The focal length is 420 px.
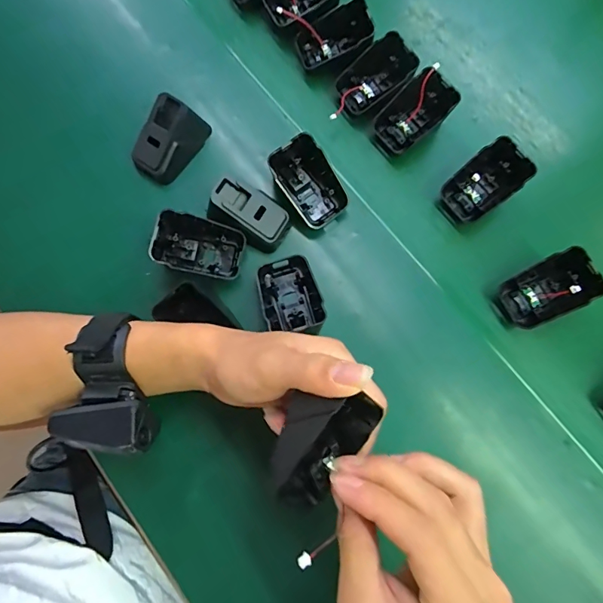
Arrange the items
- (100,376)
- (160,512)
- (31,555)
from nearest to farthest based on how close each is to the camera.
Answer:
1. (100,376)
2. (160,512)
3. (31,555)

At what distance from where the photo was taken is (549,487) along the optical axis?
313mm

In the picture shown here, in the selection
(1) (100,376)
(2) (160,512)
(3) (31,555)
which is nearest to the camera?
(1) (100,376)

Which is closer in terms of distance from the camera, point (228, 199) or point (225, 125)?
point (228, 199)

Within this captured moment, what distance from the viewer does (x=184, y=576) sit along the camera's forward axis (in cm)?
31.6

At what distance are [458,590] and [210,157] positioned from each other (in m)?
0.350

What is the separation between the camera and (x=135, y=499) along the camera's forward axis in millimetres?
309

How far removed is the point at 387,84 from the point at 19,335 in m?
0.366

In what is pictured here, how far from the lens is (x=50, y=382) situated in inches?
11.16

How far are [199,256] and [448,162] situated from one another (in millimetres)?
241

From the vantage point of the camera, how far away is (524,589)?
0.299 m

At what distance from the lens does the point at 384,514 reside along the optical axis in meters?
0.189

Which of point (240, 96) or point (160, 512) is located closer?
point (160, 512)

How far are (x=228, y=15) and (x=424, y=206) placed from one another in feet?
0.906

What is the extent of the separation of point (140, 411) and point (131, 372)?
1.06 inches

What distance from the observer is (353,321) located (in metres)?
0.342

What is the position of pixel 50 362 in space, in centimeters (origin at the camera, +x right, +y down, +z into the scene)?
(-17.0, 4.1, 28.3)

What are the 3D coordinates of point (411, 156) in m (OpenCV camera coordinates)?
(0.103, -0.136, 0.392)

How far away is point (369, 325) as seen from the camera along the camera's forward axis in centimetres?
34.2

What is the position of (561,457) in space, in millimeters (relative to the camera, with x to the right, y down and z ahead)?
(198, 119, 318)

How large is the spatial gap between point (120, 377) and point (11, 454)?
0.374 m

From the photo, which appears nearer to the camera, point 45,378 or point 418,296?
point 45,378

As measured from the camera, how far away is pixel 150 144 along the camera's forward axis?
354mm
